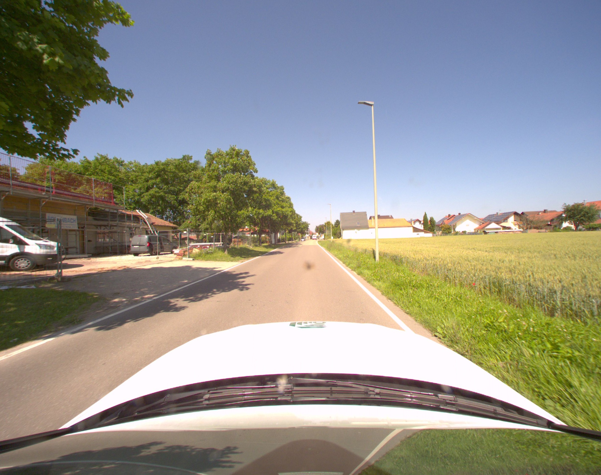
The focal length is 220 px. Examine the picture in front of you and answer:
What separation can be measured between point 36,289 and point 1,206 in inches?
615

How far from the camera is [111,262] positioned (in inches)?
549

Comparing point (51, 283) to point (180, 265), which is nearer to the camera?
point (51, 283)

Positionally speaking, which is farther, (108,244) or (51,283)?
(108,244)

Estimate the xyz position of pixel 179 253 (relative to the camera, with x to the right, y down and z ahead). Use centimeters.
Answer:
(-1114, 152, 1994)

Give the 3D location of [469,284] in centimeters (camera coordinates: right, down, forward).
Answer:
(430, 123, 586)

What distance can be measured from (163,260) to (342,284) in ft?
44.5

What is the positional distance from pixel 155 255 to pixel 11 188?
910cm

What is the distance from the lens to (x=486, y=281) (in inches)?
214

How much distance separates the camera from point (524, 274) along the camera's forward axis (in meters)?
4.82

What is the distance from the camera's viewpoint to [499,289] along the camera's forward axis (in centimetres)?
510

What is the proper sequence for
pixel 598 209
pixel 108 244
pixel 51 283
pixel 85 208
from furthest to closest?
pixel 598 209, pixel 108 244, pixel 85 208, pixel 51 283

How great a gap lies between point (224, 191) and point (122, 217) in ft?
56.1

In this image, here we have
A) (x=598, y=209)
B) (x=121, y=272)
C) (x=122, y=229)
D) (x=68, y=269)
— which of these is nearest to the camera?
(x=121, y=272)

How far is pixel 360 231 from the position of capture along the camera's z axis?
255 feet

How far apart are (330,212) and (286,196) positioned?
957 centimetres

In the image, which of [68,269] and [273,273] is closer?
[273,273]

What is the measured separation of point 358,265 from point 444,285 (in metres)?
4.39

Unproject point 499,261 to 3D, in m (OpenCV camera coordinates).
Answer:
(5.81, 0.75, 6.70)

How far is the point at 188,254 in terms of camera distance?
50.7ft

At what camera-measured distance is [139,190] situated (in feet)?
119

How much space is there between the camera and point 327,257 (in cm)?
1605

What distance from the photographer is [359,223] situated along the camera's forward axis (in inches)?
3109
